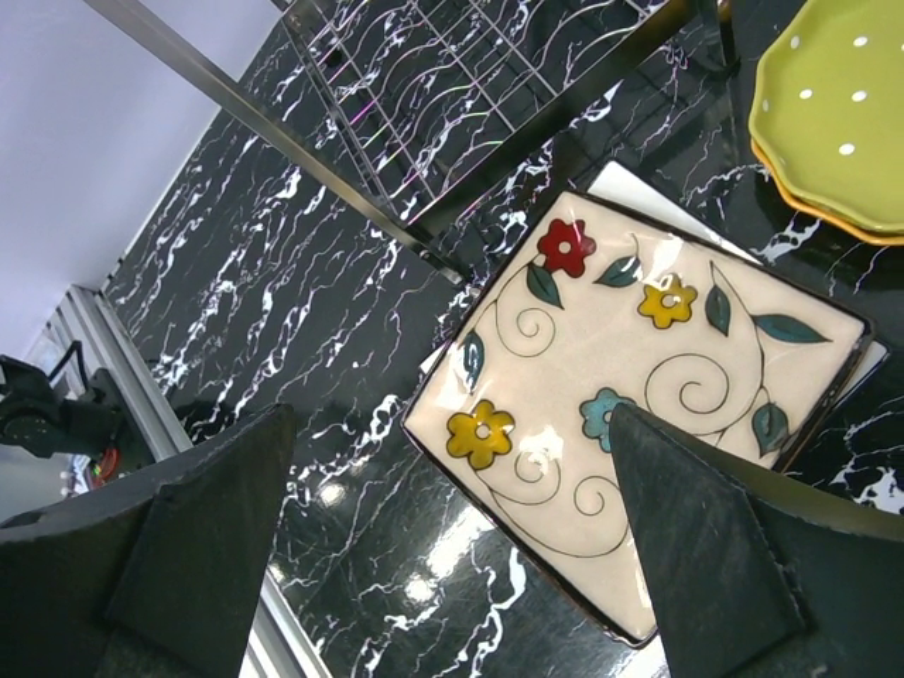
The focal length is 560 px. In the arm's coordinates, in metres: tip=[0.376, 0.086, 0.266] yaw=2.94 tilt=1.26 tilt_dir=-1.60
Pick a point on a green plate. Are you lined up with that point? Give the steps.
Green plate: pixel (841, 113)
Going straight down, the gripper lands at: (639, 491)
Gap right in the image ≈ 0.153 m
Gap up in the image ≈ 0.212 m
Image right, in the arm's axes = (cos(yaw), sin(yaw)) = (cos(2.94), sin(2.94)) = (-0.980, 0.200)
Image up, in the arm's axes = (-sin(yaw), cos(yaw)) = (-0.200, -0.980)
Move = gap right * image right + gap up * image up = 0.153 * (-0.980, 0.200) + 0.212 * (-0.200, -0.980) = (-0.192, -0.177) m
New position = tip + move = (0.376, 0.086) + (-0.192, -0.177) = (0.184, -0.091) m
Length of the move = sqrt((-0.192)^2 + (-0.177)^2) = 0.261 m
Lined up (within 0.02 m)? 0.261 >= 0.02, so no
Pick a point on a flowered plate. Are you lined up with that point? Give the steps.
Flowered plate: pixel (650, 353)
Going straight down, the gripper lands at: (639, 491)
Gap right in the image ≈ 0.024 m
Gap up in the image ≈ 0.075 m
Image right, in the arm's axes = (cos(yaw), sin(yaw)) = (cos(2.94), sin(2.94)) = (-0.980, 0.200)
Image up, in the arm's axes = (-sin(yaw), cos(yaw)) = (-0.200, -0.980)
Move = gap right * image right + gap up * image up = 0.024 * (-0.980, 0.200) + 0.075 * (-0.200, -0.980) = (-0.039, -0.069) m
New position = tip + move = (0.376, 0.086) + (-0.039, -0.069) = (0.337, 0.017) m
Length of the move = sqrt((-0.039)^2 + (-0.069)^2) = 0.079 m
Lined up (within 0.02 m)? 0.079 >= 0.02, so no
